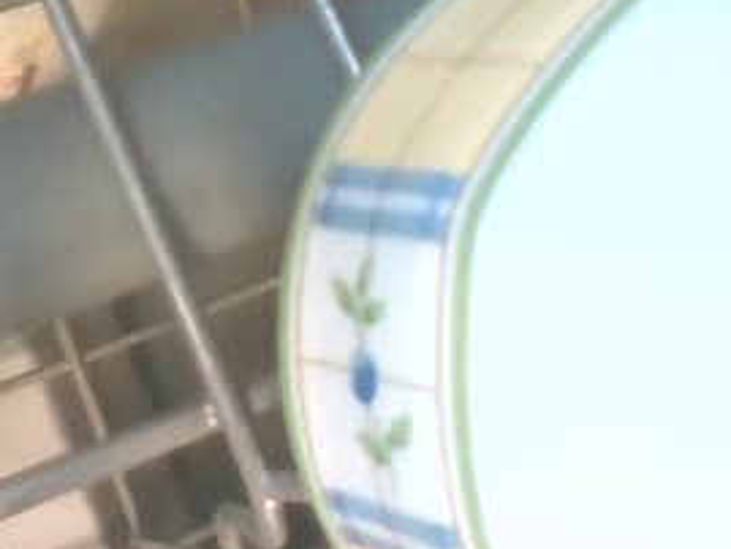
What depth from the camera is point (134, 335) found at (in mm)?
583

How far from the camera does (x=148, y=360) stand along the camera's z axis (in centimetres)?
59.7

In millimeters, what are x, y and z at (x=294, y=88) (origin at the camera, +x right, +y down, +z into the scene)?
(-9, -24, 211)

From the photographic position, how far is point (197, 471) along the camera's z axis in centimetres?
61.1

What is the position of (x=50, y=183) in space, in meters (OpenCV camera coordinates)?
(-0.040, -0.011, 0.203)

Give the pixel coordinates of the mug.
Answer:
[707,370]

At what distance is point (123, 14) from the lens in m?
0.547

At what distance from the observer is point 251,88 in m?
0.210

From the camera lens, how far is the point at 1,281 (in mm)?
203

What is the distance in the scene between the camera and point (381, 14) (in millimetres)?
216

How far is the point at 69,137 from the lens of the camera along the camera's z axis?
8.07 inches
